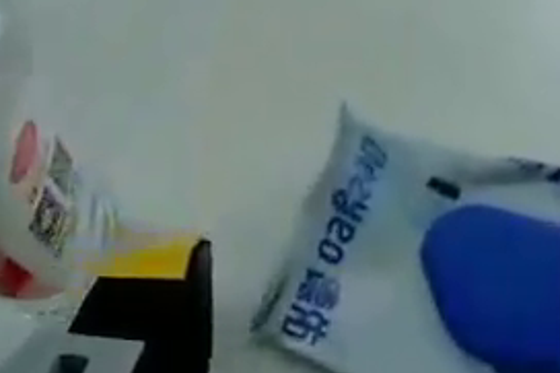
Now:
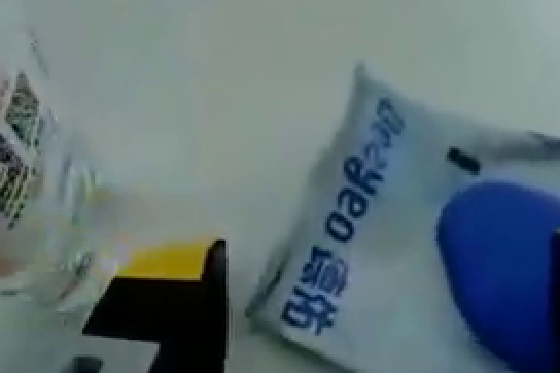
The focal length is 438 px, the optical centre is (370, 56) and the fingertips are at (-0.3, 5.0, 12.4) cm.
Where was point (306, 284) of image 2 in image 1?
[302, 301]
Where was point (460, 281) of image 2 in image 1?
[442, 295]
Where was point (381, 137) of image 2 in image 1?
[365, 170]
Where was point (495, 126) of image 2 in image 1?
[473, 154]
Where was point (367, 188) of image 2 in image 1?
[354, 216]
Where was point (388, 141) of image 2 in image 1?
[371, 174]
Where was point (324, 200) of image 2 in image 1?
[315, 228]
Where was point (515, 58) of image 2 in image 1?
[496, 87]
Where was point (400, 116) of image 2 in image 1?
[383, 150]
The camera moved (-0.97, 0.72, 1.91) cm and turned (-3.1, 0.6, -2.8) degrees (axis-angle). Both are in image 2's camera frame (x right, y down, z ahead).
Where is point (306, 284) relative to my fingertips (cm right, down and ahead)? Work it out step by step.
Match in image 1: (302, 301)
Lens distortion: too large to triangulate
Depth by eye ≈ 12.0 cm
Right of the camera ≈ -2.0 cm
Down from the camera ≈ 7.0 cm
Offset = (right, down, depth) - fingertips = (-2.0, 7.0, 12.0) - (-0.3, 5.0, 12.4) = (-1.7, 2.0, -0.4) cm
Is that point where the fingertips would close? no
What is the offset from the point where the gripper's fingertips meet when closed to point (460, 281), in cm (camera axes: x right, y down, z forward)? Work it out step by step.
Match in image 1: (442, 295)
Lens distortion: too large to triangulate
Depth by eye ≈ 13.6 cm
Right of the camera ≈ 3.1 cm
Down from the camera ≈ 7.8 cm
Offset = (right, down, depth) - fingertips = (3.1, 7.8, 13.6) - (-0.3, 5.0, 12.4) = (3.4, 2.8, 1.2) cm
Is that point where the fingertips would close? no
